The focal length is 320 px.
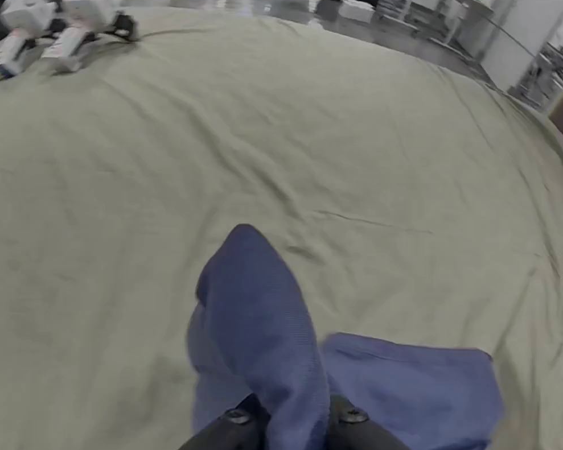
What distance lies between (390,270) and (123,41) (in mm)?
724

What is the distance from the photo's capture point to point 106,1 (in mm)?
523

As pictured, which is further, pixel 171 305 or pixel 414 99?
pixel 414 99

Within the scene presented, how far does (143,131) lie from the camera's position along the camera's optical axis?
408 mm

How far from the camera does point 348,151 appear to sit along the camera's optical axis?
464 mm

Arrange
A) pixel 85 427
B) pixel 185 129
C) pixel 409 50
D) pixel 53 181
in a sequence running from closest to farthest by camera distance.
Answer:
1. pixel 85 427
2. pixel 53 181
3. pixel 185 129
4. pixel 409 50

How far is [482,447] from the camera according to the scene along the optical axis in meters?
0.220

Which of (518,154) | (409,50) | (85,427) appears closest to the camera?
(85,427)

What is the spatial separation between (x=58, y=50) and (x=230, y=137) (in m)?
0.440

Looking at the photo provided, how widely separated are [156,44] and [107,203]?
47.6 cm

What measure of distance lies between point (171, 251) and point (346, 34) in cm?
280.0

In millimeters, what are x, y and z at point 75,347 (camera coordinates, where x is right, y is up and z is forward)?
(-176, -99, 224)

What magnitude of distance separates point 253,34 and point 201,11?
0.237 meters

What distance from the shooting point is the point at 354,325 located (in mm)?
292

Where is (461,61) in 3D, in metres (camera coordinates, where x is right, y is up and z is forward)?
(1.916, 1.836, 2.886)

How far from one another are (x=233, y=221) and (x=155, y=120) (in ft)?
0.702

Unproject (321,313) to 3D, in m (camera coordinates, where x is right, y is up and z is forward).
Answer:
(0.037, -0.083, 0.294)

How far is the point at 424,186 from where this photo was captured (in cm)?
45.4

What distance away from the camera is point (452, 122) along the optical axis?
63.4 centimetres

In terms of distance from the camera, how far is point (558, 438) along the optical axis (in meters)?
0.235

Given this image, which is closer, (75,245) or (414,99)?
(75,245)

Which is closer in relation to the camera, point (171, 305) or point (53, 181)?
point (171, 305)

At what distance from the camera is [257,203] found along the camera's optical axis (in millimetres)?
363
